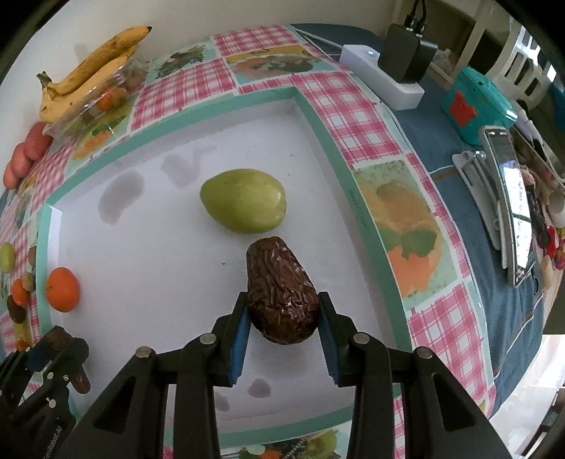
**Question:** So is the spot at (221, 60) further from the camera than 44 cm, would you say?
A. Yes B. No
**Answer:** B. No

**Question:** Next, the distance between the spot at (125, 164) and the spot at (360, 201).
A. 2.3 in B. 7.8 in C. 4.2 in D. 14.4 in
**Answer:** B. 7.8 in

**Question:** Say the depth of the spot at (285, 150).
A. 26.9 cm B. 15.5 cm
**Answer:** B. 15.5 cm

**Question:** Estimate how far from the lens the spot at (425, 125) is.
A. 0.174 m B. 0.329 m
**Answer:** A. 0.174 m

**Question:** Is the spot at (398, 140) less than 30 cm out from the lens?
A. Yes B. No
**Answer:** A. Yes

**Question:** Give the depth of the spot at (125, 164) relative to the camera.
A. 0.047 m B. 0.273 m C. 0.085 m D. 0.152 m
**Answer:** D. 0.152 m

